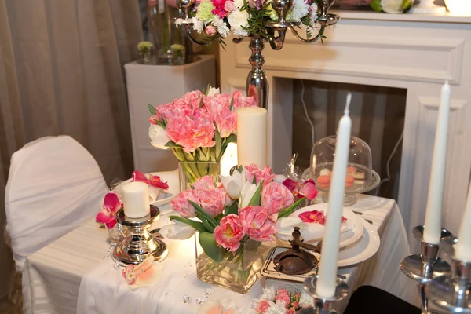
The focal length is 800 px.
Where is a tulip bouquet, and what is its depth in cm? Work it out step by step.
Pixel: (197, 128)
Edges: (161, 148), (250, 96)
Size in pixels = √((250 − 161)² + (148 − 96)²) = 103 px
True size ≈ 22.4 cm
Distance from the camera = focal length × true size / size in pixels = 800 × 22.4 / 103 = 174.0 cm
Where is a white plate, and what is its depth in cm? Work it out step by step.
Pixel: (344, 235)
Edges: (295, 211), (363, 232)
Size in pixels = √((363 − 295)² + (232 − 211)²) = 71 px
True size ≈ 14.7 cm
Distance from the camera = focal length × true size / size in pixels = 800 × 14.7 / 71 = 165.6 cm
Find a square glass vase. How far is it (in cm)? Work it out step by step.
Pixel: (233, 266)
Edges: (196, 272), (265, 260)
Size in pixels = √((265 − 196)² + (272 − 260)²) = 70 px
True size ≈ 13.6 cm
Distance from the camera = focal length × true size / size in pixels = 800 × 13.6 / 70 = 155.4 cm
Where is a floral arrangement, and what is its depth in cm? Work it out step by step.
Pixel: (233, 209)
Edges: (169, 230), (315, 188)
Size in pixels = √((315 − 169)² + (230 − 188)²) = 152 px
True size ≈ 28.3 cm
Distance from the camera = focal length × true size / size in pixels = 800 × 28.3 / 152 = 148.9 cm
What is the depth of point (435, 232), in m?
1.194
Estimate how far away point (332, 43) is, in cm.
248.1
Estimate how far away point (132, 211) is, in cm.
161.5
